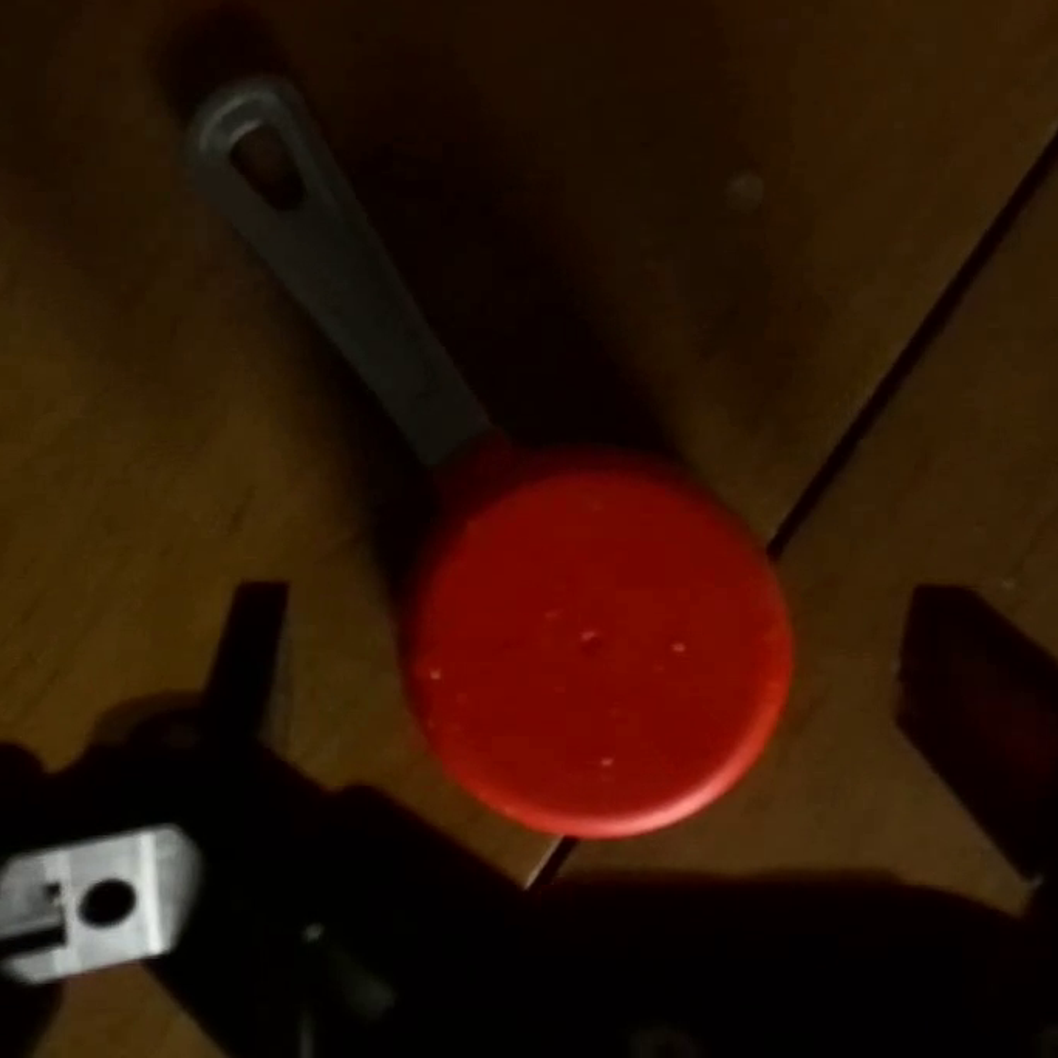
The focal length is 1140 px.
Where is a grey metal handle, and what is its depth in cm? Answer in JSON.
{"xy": [310, 232], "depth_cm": 17.9}
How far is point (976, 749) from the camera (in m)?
0.14
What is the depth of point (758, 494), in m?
0.18
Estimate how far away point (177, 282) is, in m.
0.18
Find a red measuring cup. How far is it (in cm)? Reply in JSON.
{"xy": [597, 642], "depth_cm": 14.5}
